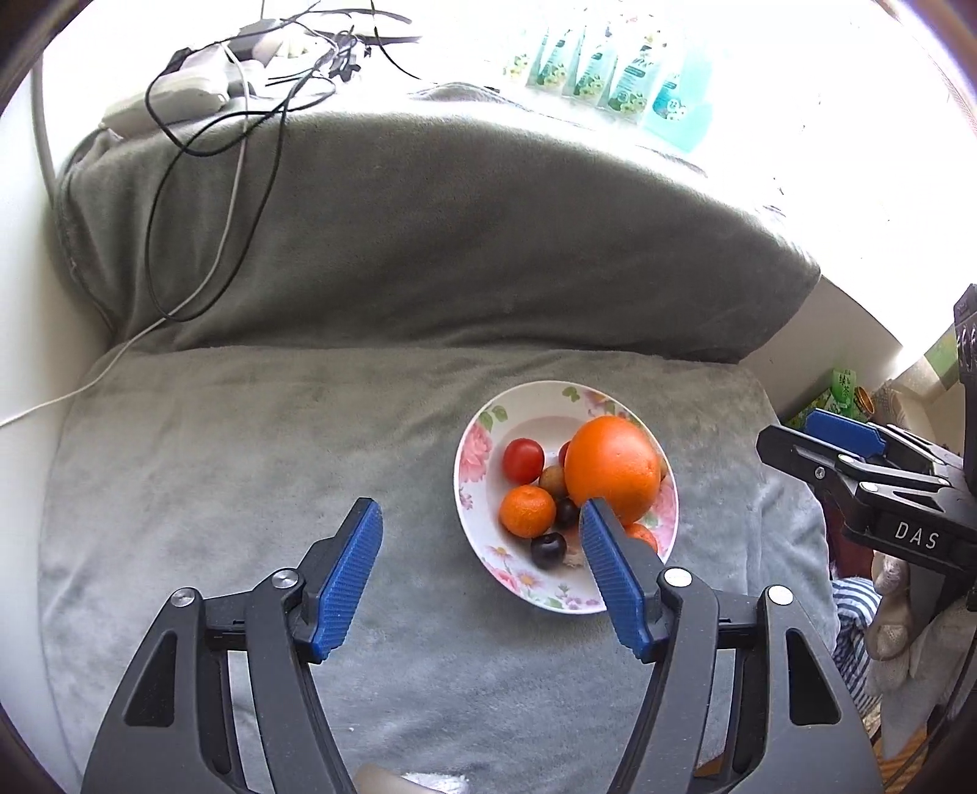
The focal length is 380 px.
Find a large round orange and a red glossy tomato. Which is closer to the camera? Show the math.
Large round orange: at (612, 462), depth: about 21.5 cm
Red glossy tomato: at (524, 458), depth: about 26.0 cm
Comparison: 21.5 < 26.0
Closer: large round orange
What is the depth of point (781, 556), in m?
0.278
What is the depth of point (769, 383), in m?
0.526
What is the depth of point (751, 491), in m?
0.320
